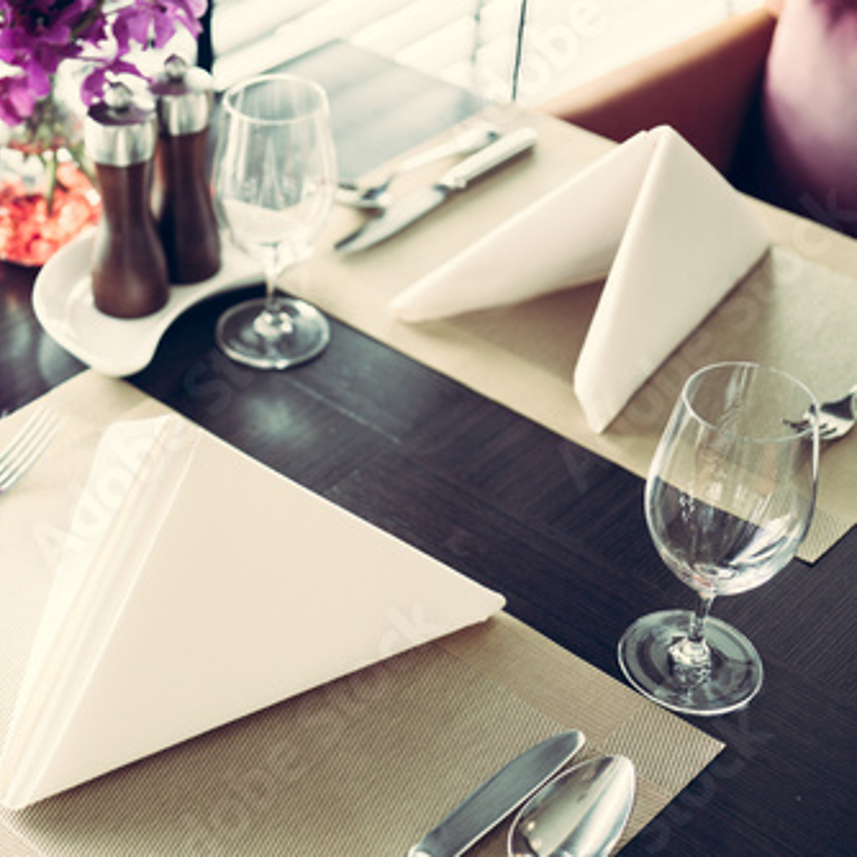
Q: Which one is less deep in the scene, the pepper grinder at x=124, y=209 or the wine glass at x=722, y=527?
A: the wine glass
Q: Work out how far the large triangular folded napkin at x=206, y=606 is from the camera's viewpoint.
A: 1021mm
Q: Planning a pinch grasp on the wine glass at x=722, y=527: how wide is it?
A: 72mm
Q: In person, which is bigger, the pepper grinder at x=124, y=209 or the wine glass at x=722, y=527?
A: the wine glass
